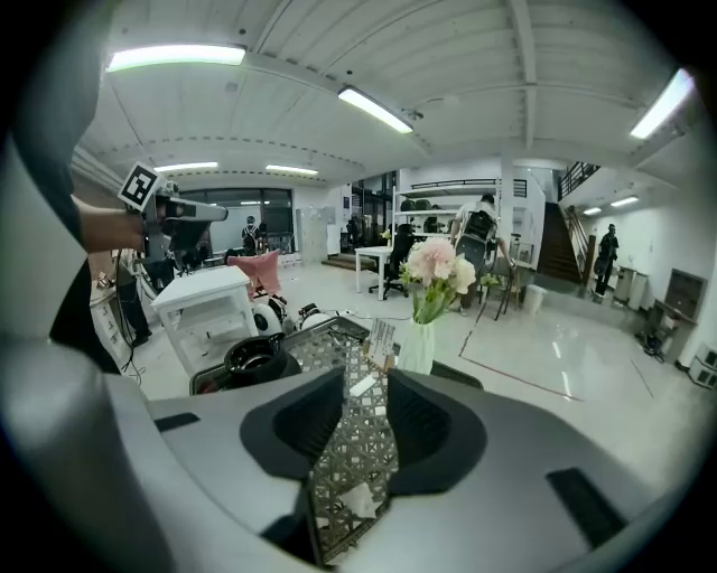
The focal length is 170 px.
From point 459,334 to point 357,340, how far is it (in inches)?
60.65

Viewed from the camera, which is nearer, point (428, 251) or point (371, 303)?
point (428, 251)

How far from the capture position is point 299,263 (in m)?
5.40

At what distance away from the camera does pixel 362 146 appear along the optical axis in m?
2.89

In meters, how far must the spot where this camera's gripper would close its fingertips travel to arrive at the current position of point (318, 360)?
0.46

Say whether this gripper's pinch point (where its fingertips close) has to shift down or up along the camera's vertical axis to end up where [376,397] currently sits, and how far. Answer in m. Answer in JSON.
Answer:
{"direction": "down", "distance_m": 0.219}

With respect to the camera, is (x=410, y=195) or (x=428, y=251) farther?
(x=410, y=195)

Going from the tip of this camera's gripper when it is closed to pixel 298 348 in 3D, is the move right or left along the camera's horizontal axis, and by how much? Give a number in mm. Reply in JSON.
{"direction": "left", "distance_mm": 219}

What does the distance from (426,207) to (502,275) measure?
1.87m

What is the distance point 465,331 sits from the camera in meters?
1.68

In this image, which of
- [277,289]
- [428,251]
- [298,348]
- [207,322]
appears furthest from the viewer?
[277,289]

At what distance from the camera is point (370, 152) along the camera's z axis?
10.458 feet

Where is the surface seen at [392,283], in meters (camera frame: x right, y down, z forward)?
(0.533, -0.078, 2.924)

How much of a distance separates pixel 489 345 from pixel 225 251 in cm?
606.1

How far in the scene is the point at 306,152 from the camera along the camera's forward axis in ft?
9.89

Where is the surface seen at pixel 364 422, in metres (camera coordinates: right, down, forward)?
(0.005, 0.293, 0.312)

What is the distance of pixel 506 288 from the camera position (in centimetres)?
172.7

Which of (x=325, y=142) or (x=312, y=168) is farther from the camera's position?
(x=312, y=168)

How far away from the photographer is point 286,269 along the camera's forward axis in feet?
15.80

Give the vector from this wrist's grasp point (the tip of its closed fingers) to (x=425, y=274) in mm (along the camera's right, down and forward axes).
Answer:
(115, -76, 174)

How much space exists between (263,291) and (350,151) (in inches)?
133.97

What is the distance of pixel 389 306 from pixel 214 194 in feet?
17.80

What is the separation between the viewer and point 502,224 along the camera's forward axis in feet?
7.51

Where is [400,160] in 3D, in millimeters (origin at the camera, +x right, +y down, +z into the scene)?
(886, -2957, 3326)

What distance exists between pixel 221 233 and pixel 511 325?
21.512 feet

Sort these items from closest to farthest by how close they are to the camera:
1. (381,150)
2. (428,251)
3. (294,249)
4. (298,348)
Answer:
1. (428,251)
2. (298,348)
3. (381,150)
4. (294,249)

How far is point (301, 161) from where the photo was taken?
3.30m
